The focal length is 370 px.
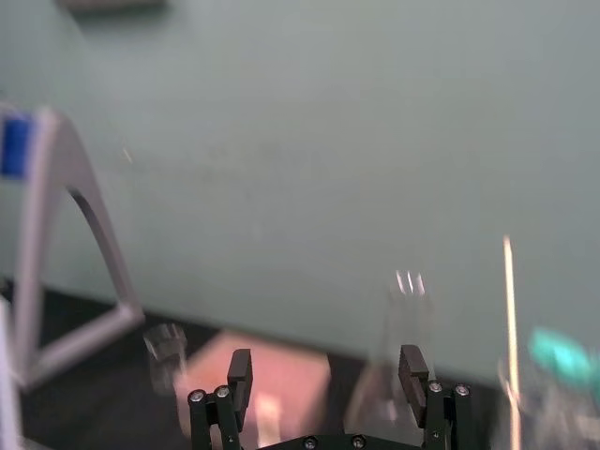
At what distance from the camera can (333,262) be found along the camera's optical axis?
0.719m

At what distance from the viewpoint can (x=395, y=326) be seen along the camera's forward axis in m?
0.282

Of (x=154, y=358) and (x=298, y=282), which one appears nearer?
(x=154, y=358)

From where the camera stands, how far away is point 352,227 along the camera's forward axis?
27.03 inches

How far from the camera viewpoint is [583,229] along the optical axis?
0.563 meters

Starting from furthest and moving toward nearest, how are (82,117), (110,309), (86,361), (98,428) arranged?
(82,117), (110,309), (86,361), (98,428)

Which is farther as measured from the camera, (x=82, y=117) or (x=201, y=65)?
(x=82, y=117)

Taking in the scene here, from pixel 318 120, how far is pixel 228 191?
0.773ft

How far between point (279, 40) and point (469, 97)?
33.2 cm

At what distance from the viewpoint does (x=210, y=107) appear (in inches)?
28.31

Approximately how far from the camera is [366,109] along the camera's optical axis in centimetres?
62.5

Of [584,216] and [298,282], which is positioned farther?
[298,282]

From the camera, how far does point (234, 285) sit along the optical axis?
811 mm

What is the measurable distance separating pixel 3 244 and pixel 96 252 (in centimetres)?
31.7

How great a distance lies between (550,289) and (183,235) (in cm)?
71.4

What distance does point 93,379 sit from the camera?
0.394 meters

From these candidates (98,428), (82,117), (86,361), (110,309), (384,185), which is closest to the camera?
(98,428)

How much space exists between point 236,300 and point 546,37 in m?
0.721

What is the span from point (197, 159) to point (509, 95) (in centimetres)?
57.1

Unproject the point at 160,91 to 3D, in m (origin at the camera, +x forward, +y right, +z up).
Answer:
(0.746, -0.290, 0.284)

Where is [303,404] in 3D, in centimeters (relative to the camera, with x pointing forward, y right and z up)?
(29.6, 0.0, -14.0)

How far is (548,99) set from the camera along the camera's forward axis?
53.6cm

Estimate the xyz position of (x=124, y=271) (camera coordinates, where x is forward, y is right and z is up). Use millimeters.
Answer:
(480, -234, -53)
